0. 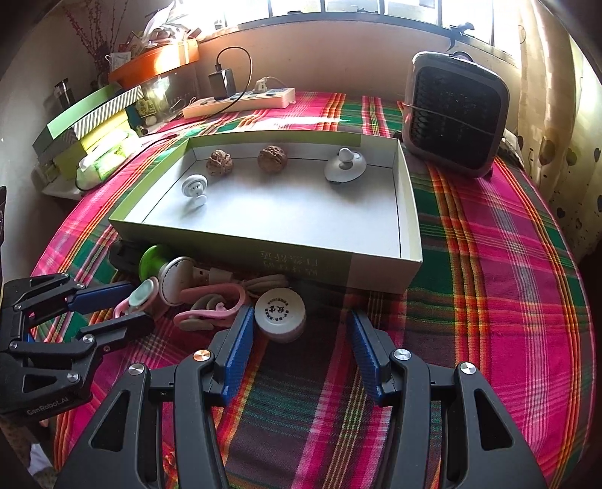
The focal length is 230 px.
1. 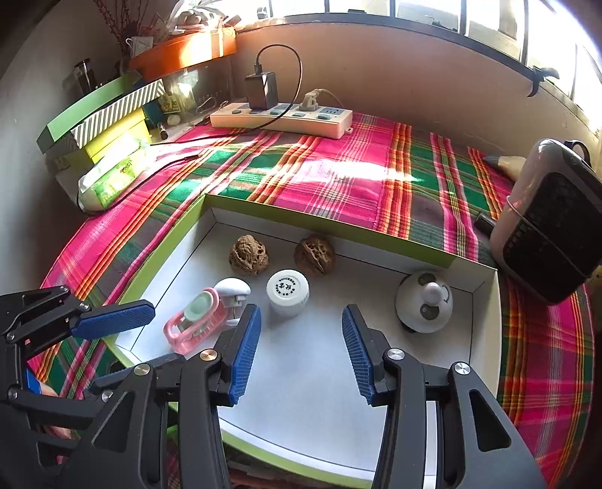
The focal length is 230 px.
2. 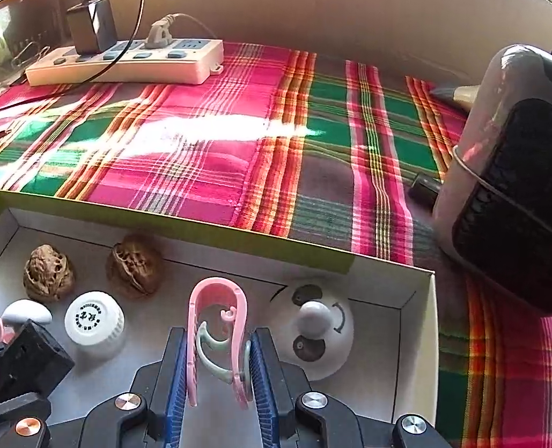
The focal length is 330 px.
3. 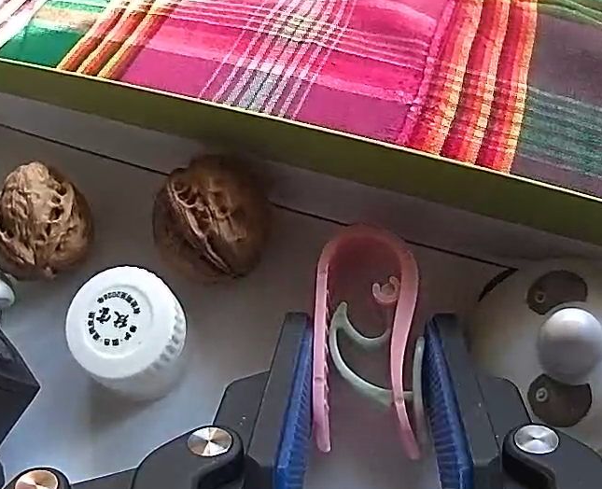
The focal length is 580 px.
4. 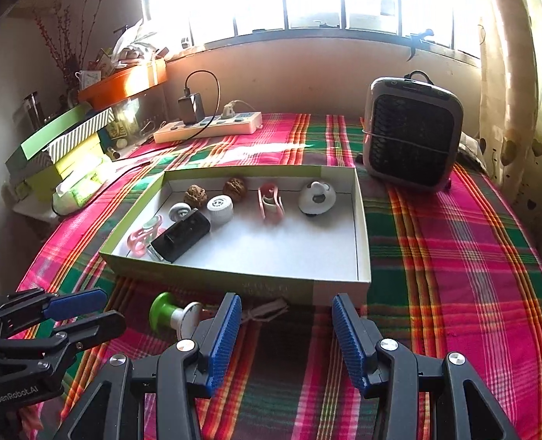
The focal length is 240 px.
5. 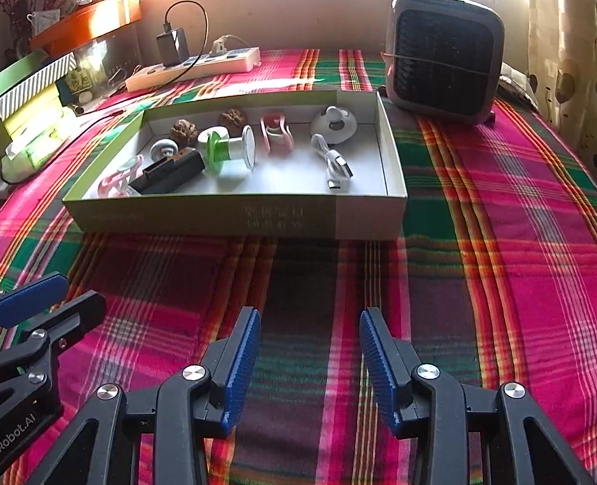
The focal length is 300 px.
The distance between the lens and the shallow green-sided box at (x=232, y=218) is 168 millimetres.
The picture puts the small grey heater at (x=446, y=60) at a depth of 214 millimetres.
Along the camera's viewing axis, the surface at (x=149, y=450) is 103 millimetres out.
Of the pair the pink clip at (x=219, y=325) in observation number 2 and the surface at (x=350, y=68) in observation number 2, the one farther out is the surface at (x=350, y=68) in observation number 2.
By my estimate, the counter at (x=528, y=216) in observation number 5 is 175 millimetres from the camera.
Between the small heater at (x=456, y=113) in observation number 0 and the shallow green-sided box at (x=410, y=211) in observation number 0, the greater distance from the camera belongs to the small heater.
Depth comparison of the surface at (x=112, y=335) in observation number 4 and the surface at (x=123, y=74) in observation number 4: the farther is the surface at (x=123, y=74) in observation number 4.
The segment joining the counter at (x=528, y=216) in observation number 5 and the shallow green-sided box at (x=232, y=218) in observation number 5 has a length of 211 millimetres.
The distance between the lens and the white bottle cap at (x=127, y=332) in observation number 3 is 117 millimetres.
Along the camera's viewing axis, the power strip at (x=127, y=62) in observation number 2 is 287 millimetres out.
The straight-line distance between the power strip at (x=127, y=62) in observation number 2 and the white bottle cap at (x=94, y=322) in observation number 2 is 280 millimetres.
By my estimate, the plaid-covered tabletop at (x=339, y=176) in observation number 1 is 240 millimetres from the camera.
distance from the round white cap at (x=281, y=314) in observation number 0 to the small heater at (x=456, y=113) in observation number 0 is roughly 243 millimetres
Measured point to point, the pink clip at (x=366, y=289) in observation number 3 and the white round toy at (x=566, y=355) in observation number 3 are 44 millimetres apart.
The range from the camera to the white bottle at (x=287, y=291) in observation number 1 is 141 millimetres.
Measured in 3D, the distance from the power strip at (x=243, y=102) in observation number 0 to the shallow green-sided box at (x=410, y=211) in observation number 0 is 400 millimetres.
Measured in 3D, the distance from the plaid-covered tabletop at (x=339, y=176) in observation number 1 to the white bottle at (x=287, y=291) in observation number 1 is 154 millimetres.
